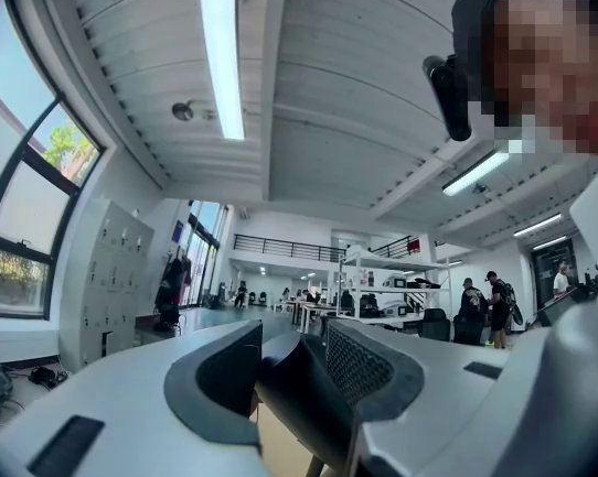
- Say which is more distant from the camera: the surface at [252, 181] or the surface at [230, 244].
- the surface at [230, 244]
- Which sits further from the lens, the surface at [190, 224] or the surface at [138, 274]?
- the surface at [190, 224]
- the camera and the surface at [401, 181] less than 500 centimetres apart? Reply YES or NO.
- YES
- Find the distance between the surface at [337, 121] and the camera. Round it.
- 142 centimetres
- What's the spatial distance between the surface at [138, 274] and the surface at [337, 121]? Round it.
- 286 centimetres
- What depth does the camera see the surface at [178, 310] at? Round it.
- 235 centimetres
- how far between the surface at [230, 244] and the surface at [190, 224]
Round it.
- 121 centimetres
